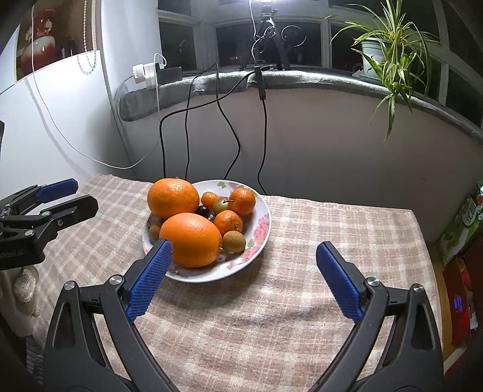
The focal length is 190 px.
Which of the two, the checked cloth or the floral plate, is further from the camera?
The floral plate

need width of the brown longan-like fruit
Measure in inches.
Approx. 1.0 inches

